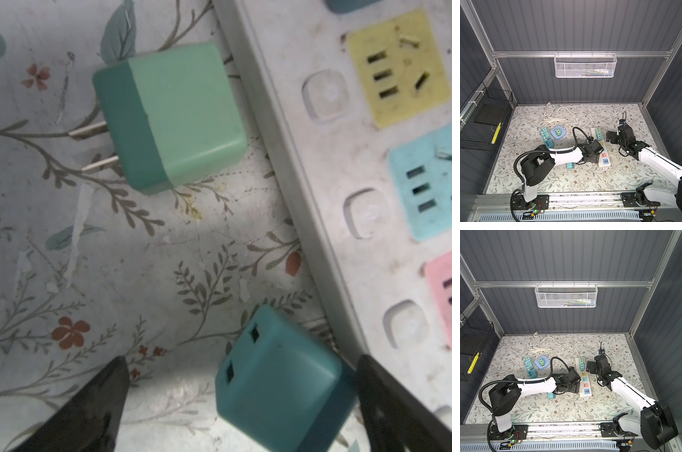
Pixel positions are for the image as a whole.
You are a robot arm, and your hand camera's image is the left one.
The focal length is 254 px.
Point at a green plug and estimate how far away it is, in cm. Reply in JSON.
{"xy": [177, 117], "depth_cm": 8.8}
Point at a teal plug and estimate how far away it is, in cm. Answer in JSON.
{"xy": [279, 387], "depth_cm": 9.4}
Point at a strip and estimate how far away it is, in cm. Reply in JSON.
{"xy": [317, 156], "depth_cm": 9.2}
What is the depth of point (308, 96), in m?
0.089
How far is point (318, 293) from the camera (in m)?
0.123
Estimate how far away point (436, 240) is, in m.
0.097
